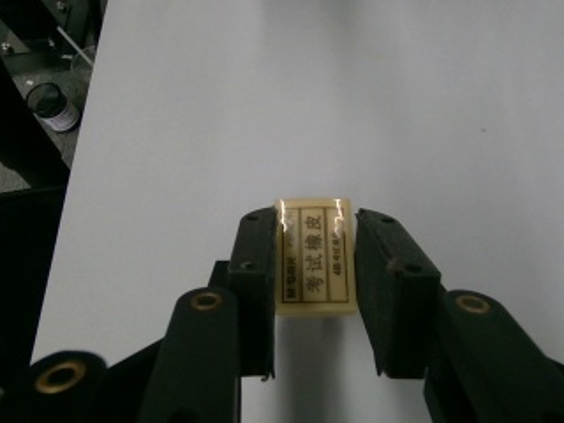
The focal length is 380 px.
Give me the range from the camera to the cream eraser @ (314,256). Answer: The camera sees the cream eraser @ (314,256) at a depth of 8.7 centimetres.
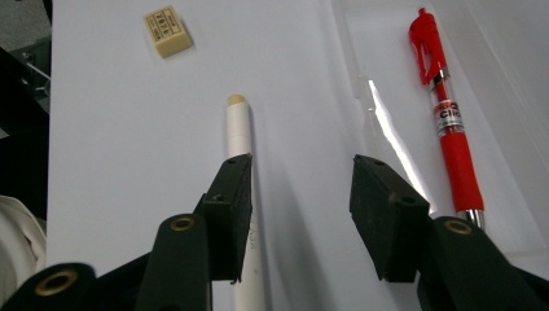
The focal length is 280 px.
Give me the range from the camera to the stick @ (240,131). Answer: The camera sees the stick @ (240,131) at a depth of 15.2 centimetres.
